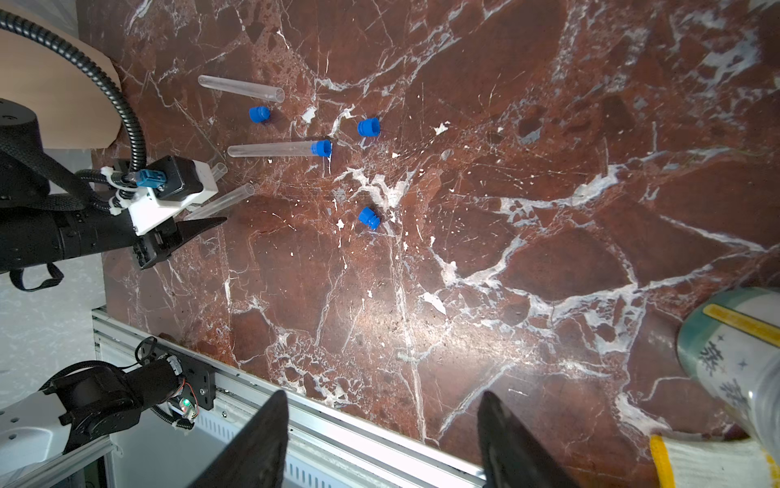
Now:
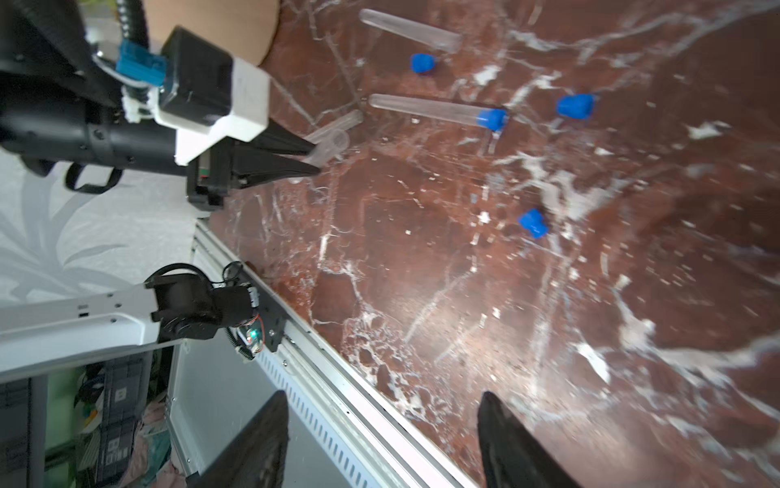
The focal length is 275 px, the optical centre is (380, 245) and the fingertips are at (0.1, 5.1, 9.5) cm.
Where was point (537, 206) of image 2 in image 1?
[369, 204]
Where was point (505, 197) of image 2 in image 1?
[349, 204]
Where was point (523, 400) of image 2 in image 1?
[405, 351]
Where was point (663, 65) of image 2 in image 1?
[408, 90]
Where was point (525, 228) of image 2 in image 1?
[366, 224]
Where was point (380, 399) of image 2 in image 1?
[312, 404]
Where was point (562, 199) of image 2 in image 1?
[383, 195]
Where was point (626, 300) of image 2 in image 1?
[437, 253]
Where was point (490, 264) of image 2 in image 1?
[355, 259]
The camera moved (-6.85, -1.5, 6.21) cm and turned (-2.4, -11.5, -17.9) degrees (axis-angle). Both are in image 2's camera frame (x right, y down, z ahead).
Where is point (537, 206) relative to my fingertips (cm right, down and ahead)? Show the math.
Match in image 1: (369, 204)
Lens distortion: small
Without the rotation = (369, 204) rotated by (2.4, 11.5, 17.9) degrees = (439, 199)
Parallax in x = 439 - 537 = -98 px
Pixels from centre = 439 - 380 = 59 px
Depth = (focal length * move right - pixels from centre * move ahead) / parallax = (275 * (-6.85) - 59 * 6.21) / (-98) = (-1883.75 - 366.39) / (-98) = -2250.14 / (-98) = 23.0 cm
Right of the camera: about 13.2 cm
Down from the camera: about -3.1 cm
From the fingertips = (right, down, depth) - fingertips = (13.2, -3.1, 23.0) - (0.1, 5.1, 9.5) = (13.1, -8.2, 13.5) cm
If I closed now, would that point be between the fingertips? no
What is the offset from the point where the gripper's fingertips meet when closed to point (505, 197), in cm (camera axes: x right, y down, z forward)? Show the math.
Match in image 1: (349, 204)
Lens distortion: small
Without the rotation = (349, 204) rotated by (2.4, 11.5, 17.9) degrees = (420, 193)
Parallax in x = 420 - 505 = -85 px
Pixels from centre = 420 - 380 = 40 px
Depth = (focal length * move right - pixels from centre * move ahead) / parallax = (275 * (-6.85) - 40 * 6.21) / (-85) = (-1883.75 - 248.4) / (-85) = -2132.15 / (-85) = 25.1 cm
Right of the camera: about 11.4 cm
Down from the camera: about -4.1 cm
From the fingertips = (right, down, depth) - fingertips = (11.4, -4.1, 25.1) - (0.1, 5.1, 9.5) = (11.3, -9.2, 15.6) cm
If I closed now, would that point be between the fingertips? no
